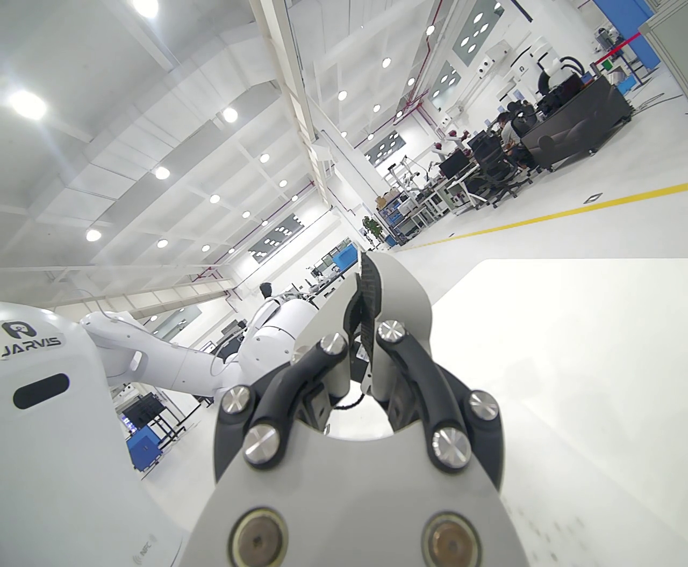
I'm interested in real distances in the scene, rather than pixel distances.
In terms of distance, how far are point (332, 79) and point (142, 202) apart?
3770mm

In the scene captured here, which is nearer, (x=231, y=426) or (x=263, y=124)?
(x=231, y=426)

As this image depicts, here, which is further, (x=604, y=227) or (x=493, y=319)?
(x=604, y=227)

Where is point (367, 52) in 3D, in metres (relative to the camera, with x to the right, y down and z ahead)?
(0.335, -3.850, 4.361)

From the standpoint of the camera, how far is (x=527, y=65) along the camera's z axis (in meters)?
2.952

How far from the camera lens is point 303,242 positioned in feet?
21.680

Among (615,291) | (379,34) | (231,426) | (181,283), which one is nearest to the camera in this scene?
(231,426)

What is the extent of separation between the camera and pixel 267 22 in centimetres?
272.5

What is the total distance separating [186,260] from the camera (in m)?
5.883

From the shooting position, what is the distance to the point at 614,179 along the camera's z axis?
6.447ft

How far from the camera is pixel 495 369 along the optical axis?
1.289 feet

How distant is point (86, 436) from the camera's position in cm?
28.7

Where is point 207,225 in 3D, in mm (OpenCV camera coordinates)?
(-3059, -999, 5471)

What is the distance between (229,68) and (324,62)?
1.576m

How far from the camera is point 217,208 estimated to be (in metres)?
5.257

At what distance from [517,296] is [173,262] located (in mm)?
6701

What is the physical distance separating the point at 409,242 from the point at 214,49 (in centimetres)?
511.5

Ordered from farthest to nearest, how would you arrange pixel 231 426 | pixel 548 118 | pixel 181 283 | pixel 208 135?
pixel 181 283 > pixel 208 135 > pixel 548 118 > pixel 231 426

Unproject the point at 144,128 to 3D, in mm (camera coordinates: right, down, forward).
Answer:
(-2418, -1691, 2847)

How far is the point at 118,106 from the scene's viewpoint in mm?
2520

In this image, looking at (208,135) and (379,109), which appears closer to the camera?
(208,135)

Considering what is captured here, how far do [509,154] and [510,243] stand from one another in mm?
2219

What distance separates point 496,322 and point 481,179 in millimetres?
4648
